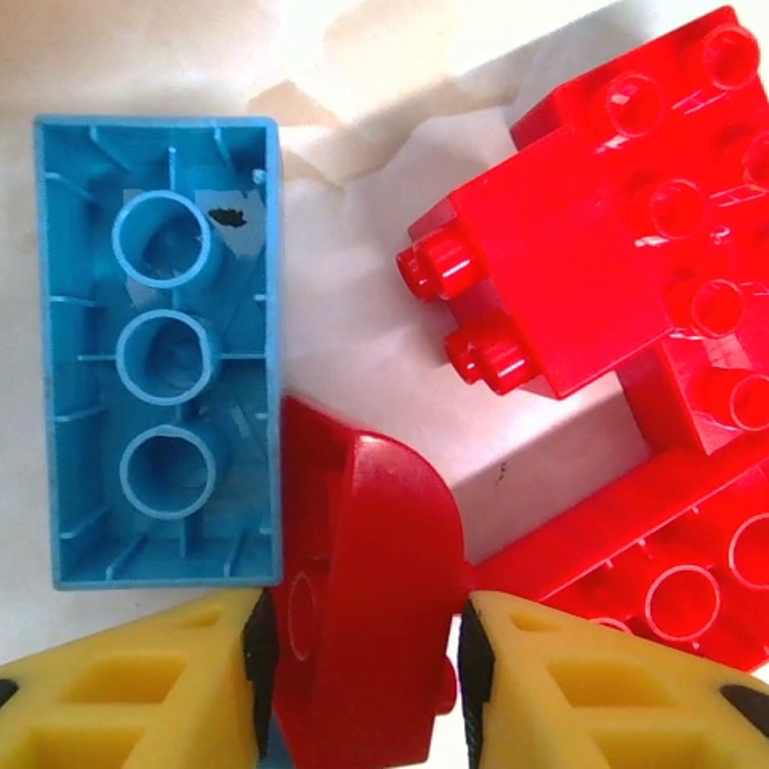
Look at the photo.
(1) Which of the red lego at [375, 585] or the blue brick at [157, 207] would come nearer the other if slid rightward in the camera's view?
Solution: the blue brick
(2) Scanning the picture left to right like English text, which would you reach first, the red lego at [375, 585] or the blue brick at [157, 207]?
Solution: the blue brick
